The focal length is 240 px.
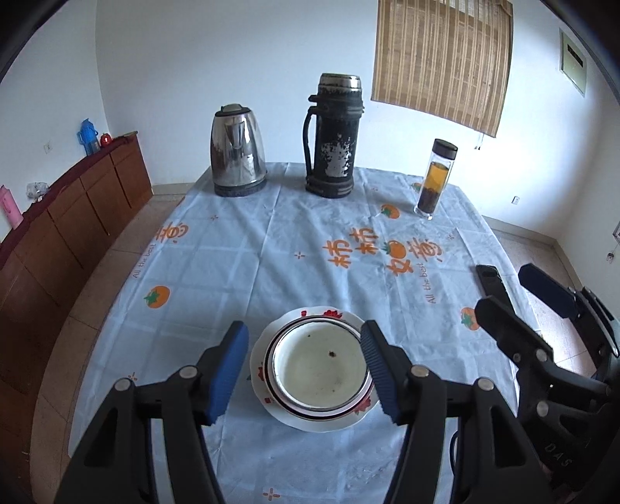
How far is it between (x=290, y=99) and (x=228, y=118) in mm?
1328

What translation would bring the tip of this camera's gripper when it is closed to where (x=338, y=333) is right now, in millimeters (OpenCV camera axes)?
(46, 54, 165)

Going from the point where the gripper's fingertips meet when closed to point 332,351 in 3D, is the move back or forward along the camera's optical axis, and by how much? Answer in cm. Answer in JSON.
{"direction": "forward", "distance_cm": 17.2}

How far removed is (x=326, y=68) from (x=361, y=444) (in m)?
1.941

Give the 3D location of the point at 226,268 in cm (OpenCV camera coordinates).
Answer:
(-15.0, 0.7, 44.5)

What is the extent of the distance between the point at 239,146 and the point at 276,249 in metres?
0.295

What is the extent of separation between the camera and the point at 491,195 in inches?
68.34

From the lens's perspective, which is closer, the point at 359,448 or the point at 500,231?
the point at 359,448

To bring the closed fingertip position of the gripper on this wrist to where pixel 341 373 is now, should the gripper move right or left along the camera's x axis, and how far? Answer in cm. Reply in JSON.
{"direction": "right", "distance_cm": 5.1}

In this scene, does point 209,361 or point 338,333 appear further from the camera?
point 338,333

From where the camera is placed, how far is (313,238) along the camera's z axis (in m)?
0.506

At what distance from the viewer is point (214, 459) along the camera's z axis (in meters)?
0.218

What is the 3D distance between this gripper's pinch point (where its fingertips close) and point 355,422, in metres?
0.191

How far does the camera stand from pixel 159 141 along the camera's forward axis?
1744 mm

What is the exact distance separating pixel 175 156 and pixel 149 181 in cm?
49.3

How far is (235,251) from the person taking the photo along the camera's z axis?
478mm

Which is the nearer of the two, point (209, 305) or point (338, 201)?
point (209, 305)

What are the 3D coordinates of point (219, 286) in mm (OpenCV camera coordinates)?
(-153, 40, 415)

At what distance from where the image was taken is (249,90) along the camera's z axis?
1.427m

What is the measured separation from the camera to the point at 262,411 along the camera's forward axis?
0.274m

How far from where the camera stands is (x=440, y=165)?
0.475 metres

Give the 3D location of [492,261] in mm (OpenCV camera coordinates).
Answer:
(502, -8, 481)

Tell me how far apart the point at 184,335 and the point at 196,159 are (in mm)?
2062

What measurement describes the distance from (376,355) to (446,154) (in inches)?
21.71

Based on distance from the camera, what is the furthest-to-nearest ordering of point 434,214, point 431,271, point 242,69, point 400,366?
point 242,69 > point 434,214 > point 431,271 > point 400,366

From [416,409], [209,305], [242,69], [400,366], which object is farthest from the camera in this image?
[242,69]

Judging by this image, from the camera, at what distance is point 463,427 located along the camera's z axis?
58mm
